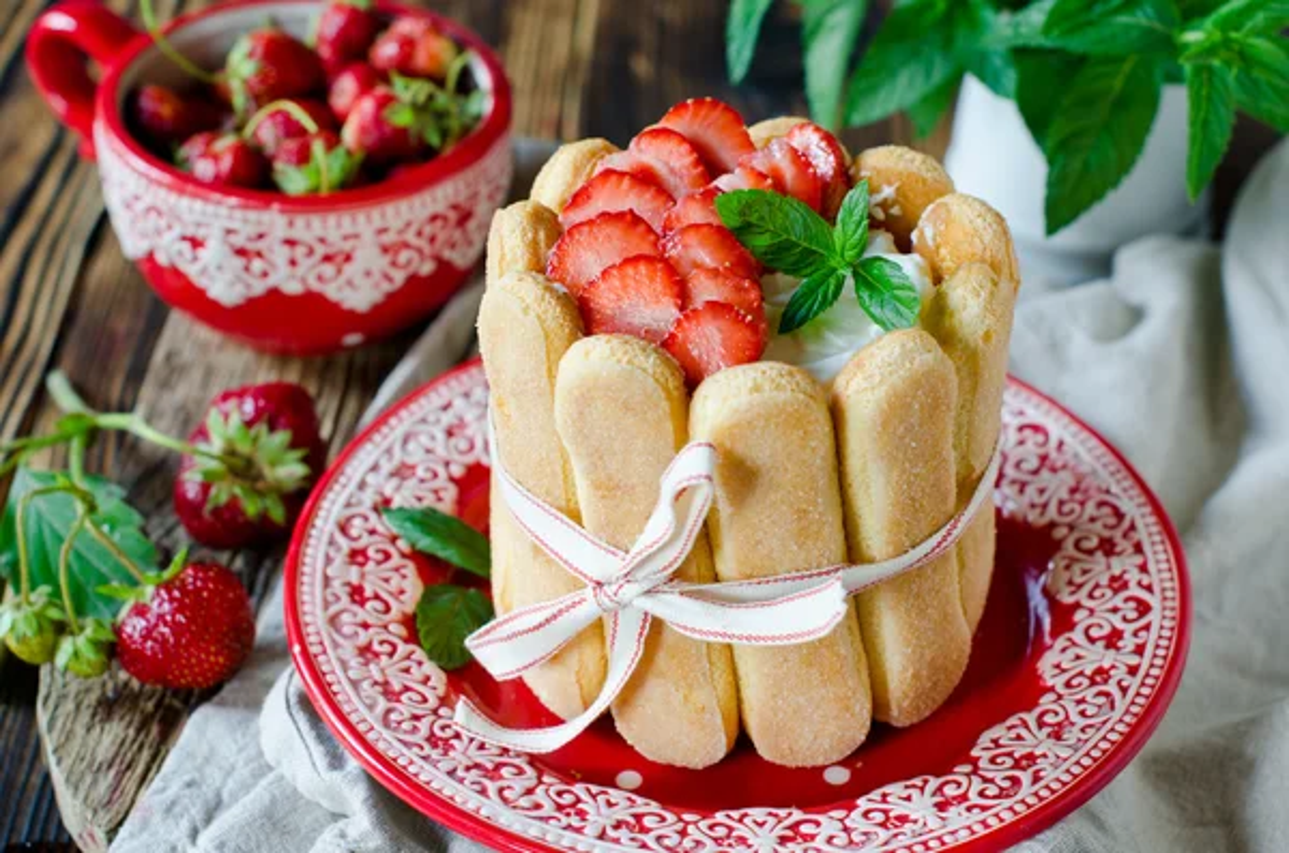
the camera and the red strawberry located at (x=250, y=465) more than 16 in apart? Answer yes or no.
Yes
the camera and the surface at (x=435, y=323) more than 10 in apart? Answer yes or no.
Yes
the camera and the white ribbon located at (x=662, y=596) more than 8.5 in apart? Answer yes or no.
Yes
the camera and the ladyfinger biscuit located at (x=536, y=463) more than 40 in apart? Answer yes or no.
No
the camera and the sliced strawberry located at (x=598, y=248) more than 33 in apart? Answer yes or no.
No
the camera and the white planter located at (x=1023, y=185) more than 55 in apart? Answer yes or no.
No
